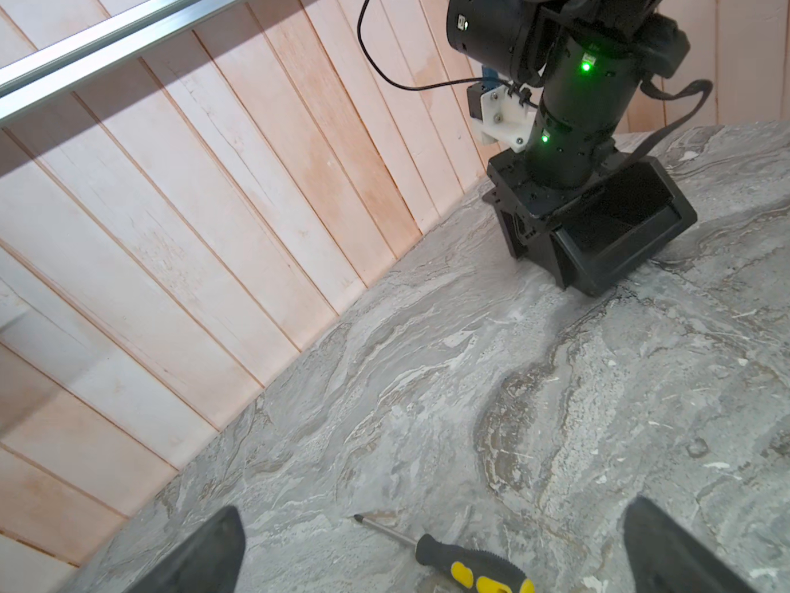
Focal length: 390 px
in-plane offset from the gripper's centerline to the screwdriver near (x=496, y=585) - right: 35 millimeters; down: 152 millimeters
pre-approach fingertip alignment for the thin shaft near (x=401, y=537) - left: 26 millimeters; down: 189 millimeters
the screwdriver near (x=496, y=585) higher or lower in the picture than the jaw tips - lower
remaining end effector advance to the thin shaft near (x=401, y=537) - 118 millimeters
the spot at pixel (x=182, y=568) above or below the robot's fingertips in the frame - below
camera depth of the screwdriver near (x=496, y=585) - 224 millimeters
